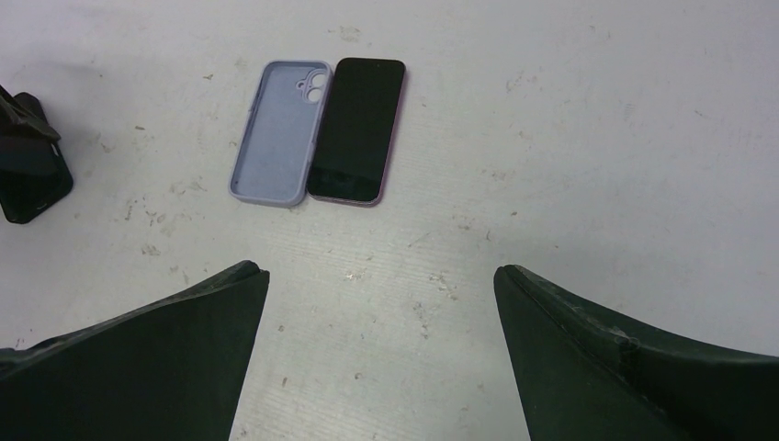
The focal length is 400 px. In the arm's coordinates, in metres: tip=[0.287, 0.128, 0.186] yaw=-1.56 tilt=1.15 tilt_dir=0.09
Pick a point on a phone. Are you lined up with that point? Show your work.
Phone: at (347, 170)
Where the gripper would land, going straight down: (422, 303)
Error right in the image ~ -0.066 m
Error up in the image ~ 0.119 m
Image right, in the arm's axes = (cos(yaw), sin(yaw)) = (cos(-1.56), sin(-1.56)) = (0.011, -1.000)
Image up, in the arm's axes = (-sin(yaw), cos(yaw)) = (1.000, 0.011)
Move = error right * image right + error up * image up = -0.066 * (0.011, -1.000) + 0.119 * (1.000, 0.011) = (0.118, 0.067) m
Target = tip + move = (0.287, 0.128) + (0.118, 0.067) = (0.405, 0.195) m
Distance to move = sqrt(0.118**2 + 0.067**2) = 0.136 m
Lined up (within 0.02 m)? 0.136 >= 0.02, so no
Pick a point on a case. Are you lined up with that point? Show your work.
Case: at (285, 115)
Where the gripper would land, going straight down: (422, 303)
Error right in the image ~ -0.133 m
Error up in the image ~ 0.184 m
Image right, in the arm's axes = (cos(yaw), sin(yaw)) = (cos(-1.56), sin(-1.56)) = (0.011, -1.000)
Image up, in the arm's axes = (-sin(yaw), cos(yaw)) = (1.000, 0.011)
Move = error right * image right + error up * image up = -0.133 * (0.011, -1.000) + 0.184 * (1.000, 0.011) = (0.183, 0.135) m
Target = tip + move = (0.287, 0.128) + (0.183, 0.135) = (0.470, 0.263) m
Distance to move = sqrt(0.183**2 + 0.135**2) = 0.227 m
Lined up (within 0.02 m)? 0.227 >= 0.02, so no
